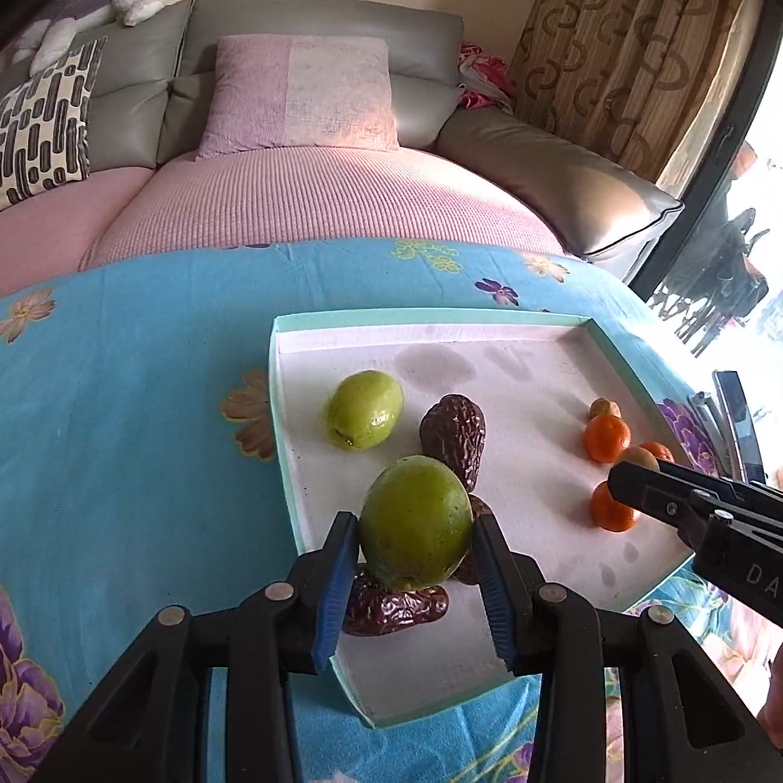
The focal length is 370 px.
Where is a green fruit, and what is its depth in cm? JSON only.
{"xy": [416, 515], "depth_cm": 11.0}
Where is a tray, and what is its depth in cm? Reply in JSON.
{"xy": [533, 371], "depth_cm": 29.5}
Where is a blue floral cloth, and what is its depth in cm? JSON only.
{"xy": [102, 479], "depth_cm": 15.7}
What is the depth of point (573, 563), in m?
0.201
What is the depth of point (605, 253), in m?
0.552
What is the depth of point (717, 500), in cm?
9.5
